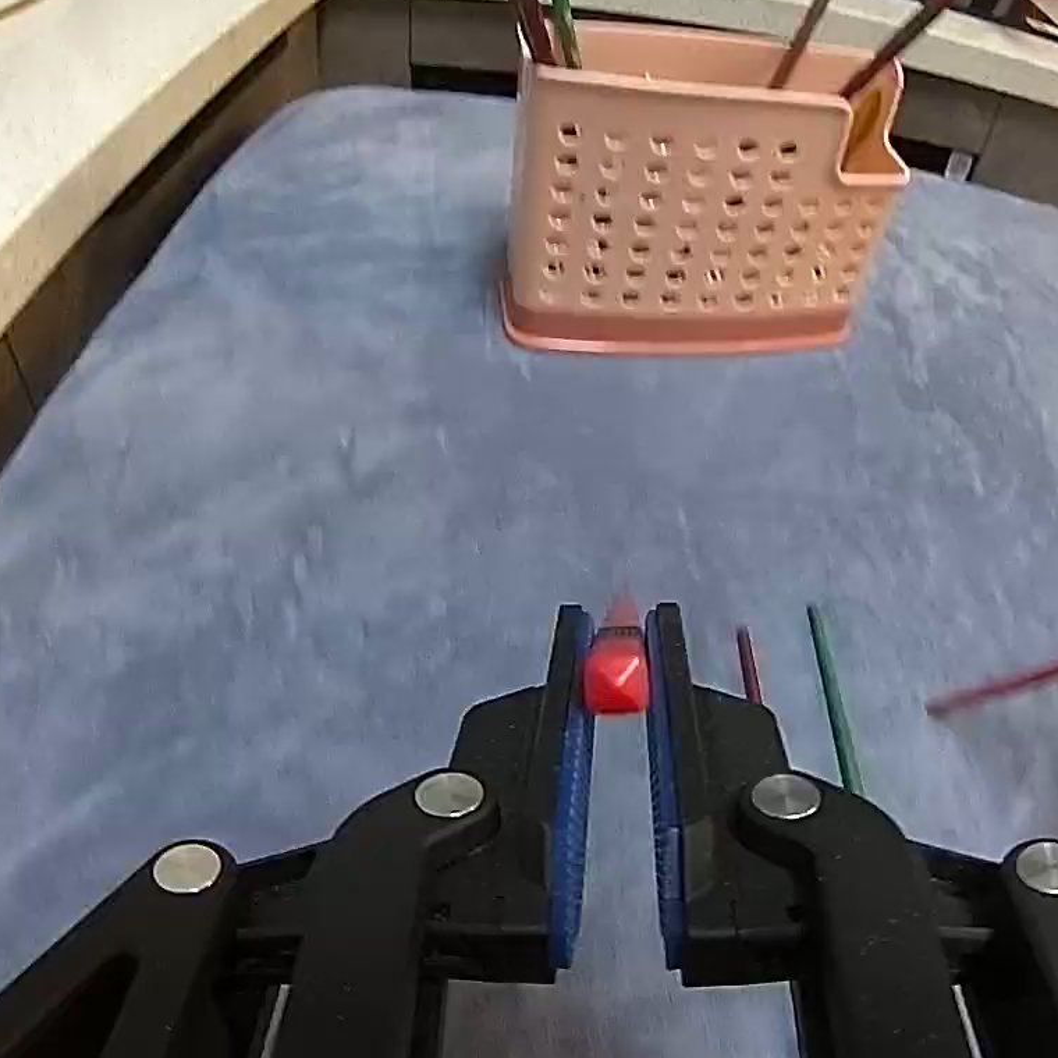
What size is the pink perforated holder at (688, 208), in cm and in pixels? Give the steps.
Physical span: about 16.0 cm
Edges: (695, 353), (721, 33)
Apparent span = sqrt((721 - 695)^2 + (353 - 33)^2) = 321 px
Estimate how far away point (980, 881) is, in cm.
6.5
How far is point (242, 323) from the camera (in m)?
0.403
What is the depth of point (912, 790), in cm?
28.4
